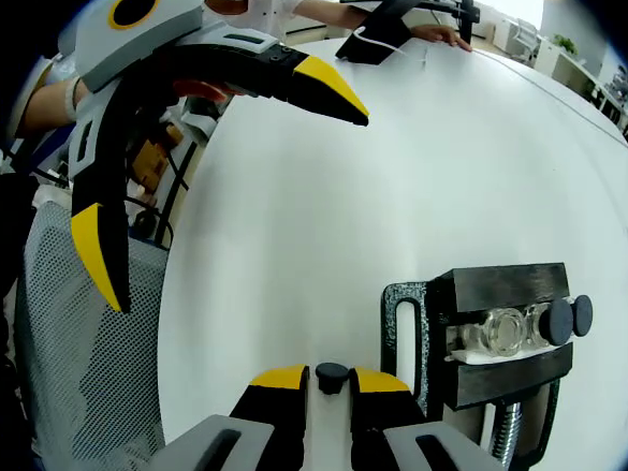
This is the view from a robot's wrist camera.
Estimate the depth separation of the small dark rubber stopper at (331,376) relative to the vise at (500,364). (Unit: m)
0.043

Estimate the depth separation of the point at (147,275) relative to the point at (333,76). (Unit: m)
0.075

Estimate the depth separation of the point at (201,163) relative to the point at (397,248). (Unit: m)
0.092

